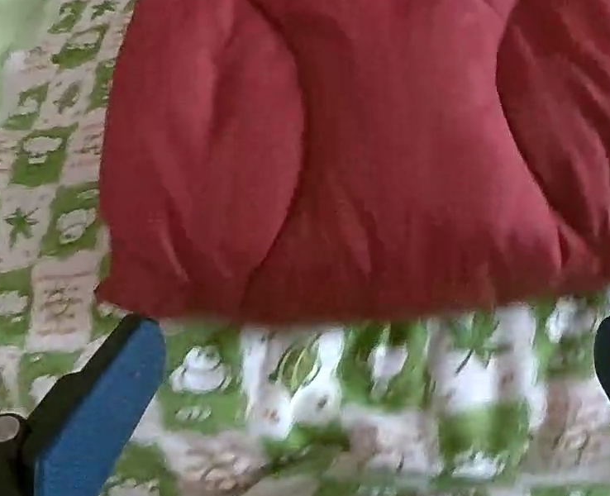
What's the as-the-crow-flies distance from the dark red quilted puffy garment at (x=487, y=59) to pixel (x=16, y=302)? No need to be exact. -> 10 inches
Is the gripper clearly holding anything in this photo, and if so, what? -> No, its jaws are open and it isn't clearly holding anything.
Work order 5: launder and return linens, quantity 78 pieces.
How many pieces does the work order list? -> 78 pieces
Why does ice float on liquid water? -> Ice floats because it is less dense than liquid water.
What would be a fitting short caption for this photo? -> Open gripper approaching puffy red fabric
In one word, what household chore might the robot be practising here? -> Folding
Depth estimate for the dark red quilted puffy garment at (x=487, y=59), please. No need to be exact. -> 5 inches
